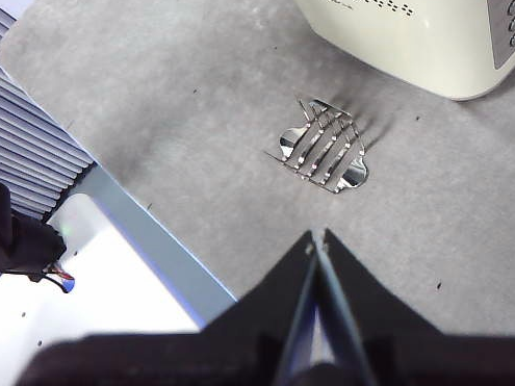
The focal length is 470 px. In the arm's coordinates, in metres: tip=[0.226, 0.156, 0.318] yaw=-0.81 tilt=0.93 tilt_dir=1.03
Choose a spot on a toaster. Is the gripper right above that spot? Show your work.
Toaster: pixel (440, 1)
Where the gripper would land: (440, 368)
Gap right in the image ≈ 0.042 m
Gap up in the image ≈ 0.217 m
Image right, in the arm's axes = (cos(yaw), sin(yaw)) = (cos(-0.81), sin(-0.81)) = (0.689, -0.724)
Image up, in the arm's axes = (-sin(yaw), cos(yaw)) = (0.724, 0.689)
Move = gap right * image right + gap up * image up = 0.042 * (0.689, -0.724) + 0.217 * (0.724, 0.689) = (0.186, 0.119) m
New position = tip + move = (0.226, 0.156) + (0.186, 0.119) = (0.412, 0.275) m
Distance to move = sqrt(0.186^2 + 0.119^2) = 0.221 m
Lined up (within 0.02 m)? 0.221 >= 0.02, so no
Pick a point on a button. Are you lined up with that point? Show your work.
Button: pixel (514, 4)
Where the gripper would land: (440, 368)
Gap right in the image ≈ 0.096 m
Gap up in the image ≈ 0.244 m
Image right, in the arm's axes = (cos(yaw), sin(yaw)) = (cos(-0.81), sin(-0.81)) = (0.689, -0.724)
Image up, in the arm's axes = (-sin(yaw), cos(yaw)) = (0.724, 0.689)
Move = gap right * image right + gap up * image up = 0.096 * (0.689, -0.724) + 0.244 * (0.724, 0.689) = (0.243, 0.099) m
New position = tip + move = (0.226, 0.156) + (0.243, 0.099) = (0.469, 0.255) m
Distance to move = sqrt(0.243^2 + 0.099^2) = 0.262 m
Lined up (within 0.02 m)? 0.262 >= 0.02, so no
